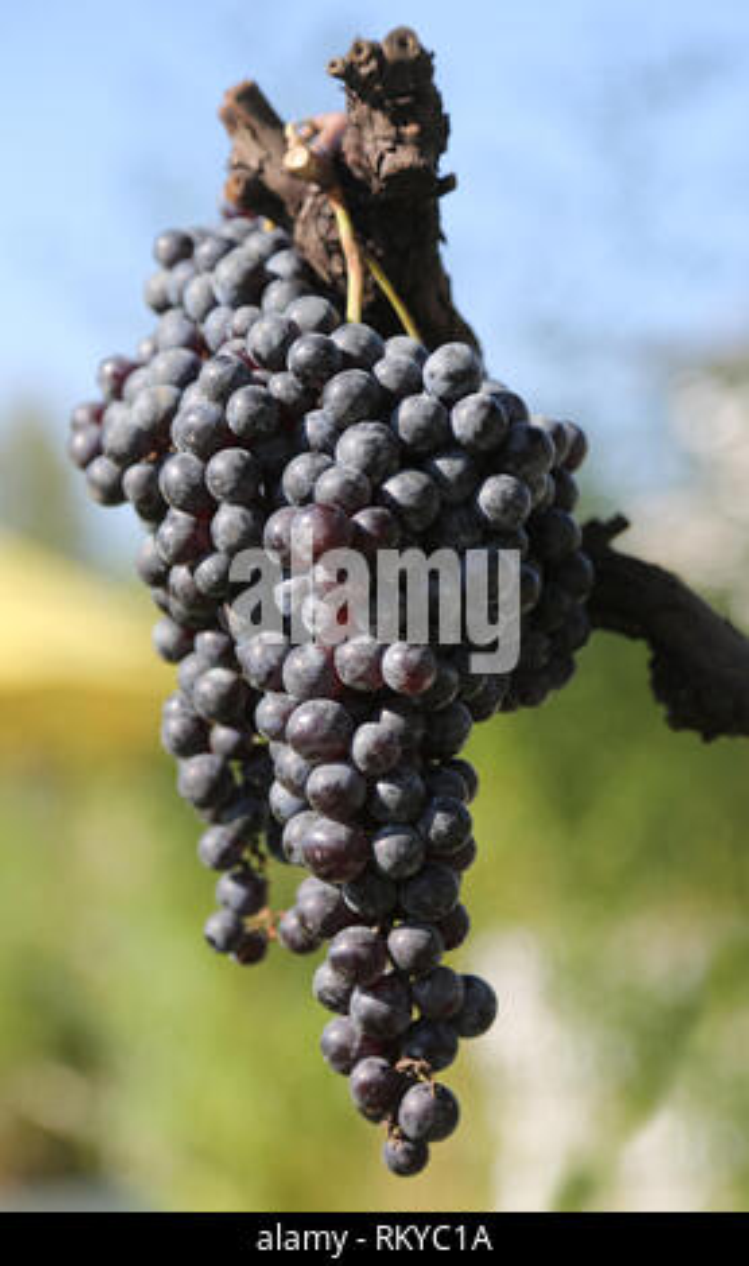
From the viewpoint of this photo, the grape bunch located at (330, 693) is 45.8 centimetres away.
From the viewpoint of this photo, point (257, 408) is 46.9 centimetres away.
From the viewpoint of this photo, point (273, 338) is 47.7 centimetres away.
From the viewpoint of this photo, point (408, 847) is 44.6 centimetres away.
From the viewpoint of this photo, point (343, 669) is 45.4 centimetres away.
